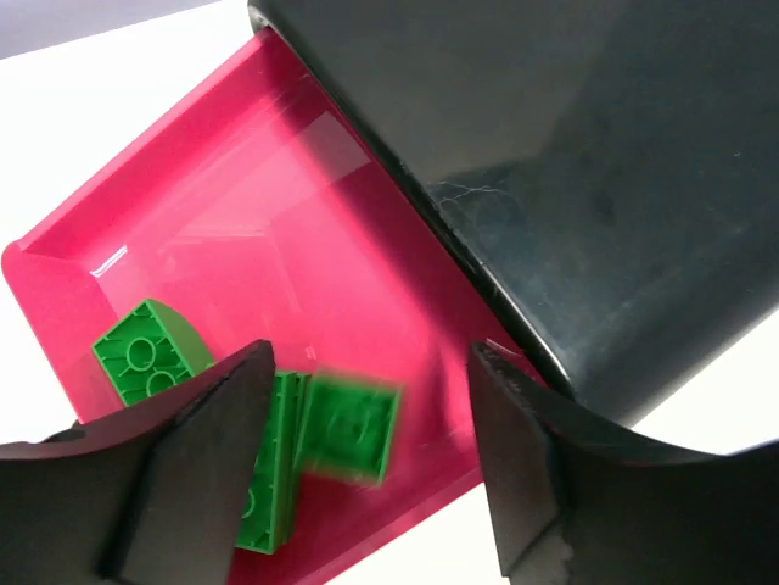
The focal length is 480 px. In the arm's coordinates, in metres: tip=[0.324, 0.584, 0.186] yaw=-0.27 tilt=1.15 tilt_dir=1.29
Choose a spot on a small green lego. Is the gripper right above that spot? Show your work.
Small green lego: at (152, 350)
Spot straight below the gripper: (371, 366)
Error right in the image ≈ -0.087 m
Error up in the image ≈ 0.006 m
Image right, in the arm's axes = (cos(yaw), sin(yaw)) = (cos(-0.27), sin(-0.27)) = (0.964, -0.267)
Image up, in the arm's axes = (-sin(yaw), cos(yaw)) = (0.267, 0.964)
Move = error right × image right + error up × image up = -0.087 × (0.964, -0.267) + 0.006 × (0.267, 0.964) = (-0.082, 0.029) m
New position = tip + move = (0.324, 0.584) + (-0.082, 0.029) = (0.242, 0.613) m
Length of the move = √((-0.082)² + 0.029²) = 0.087 m
Lined up (within 0.02 m)? 0.087 ≥ 0.02, so no
